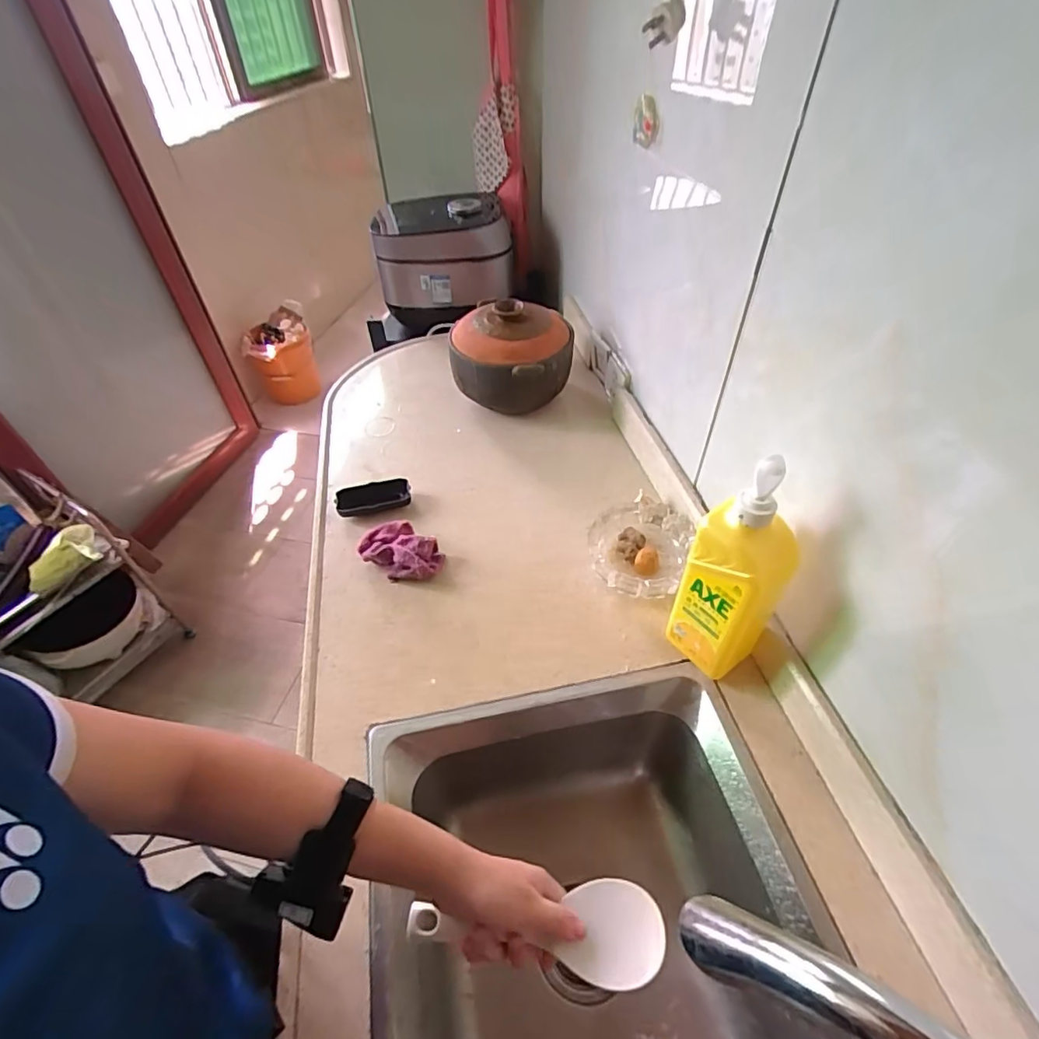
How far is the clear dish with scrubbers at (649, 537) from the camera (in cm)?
74.6
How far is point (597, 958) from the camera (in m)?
0.410
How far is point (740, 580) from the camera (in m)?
0.522
